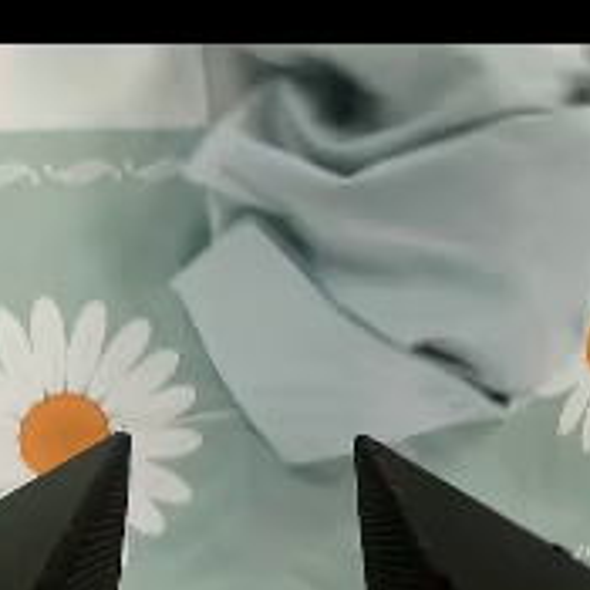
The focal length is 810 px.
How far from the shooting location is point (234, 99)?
37.4 cm

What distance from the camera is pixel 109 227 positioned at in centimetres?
34.6

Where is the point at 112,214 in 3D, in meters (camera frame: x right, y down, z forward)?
(-0.078, -0.035, 0.347)

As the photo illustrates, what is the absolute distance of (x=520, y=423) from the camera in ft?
1.440

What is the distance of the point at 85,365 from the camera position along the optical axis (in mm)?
336

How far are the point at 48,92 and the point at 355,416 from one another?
190 mm

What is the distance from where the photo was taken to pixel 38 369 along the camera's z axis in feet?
1.075

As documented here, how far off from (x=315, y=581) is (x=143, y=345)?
14.0 cm

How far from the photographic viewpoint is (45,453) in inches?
12.84

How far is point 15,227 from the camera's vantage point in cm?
32.8

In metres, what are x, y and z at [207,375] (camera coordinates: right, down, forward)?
(-0.039, 0.036, 0.360)

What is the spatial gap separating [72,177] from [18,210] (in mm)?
27

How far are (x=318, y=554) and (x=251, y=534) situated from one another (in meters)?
0.037

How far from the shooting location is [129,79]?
1.165 feet

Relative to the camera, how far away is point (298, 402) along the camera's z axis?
355 millimetres

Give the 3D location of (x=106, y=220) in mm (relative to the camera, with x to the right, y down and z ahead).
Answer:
(-81, -32, 345)

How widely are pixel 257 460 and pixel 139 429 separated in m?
0.058
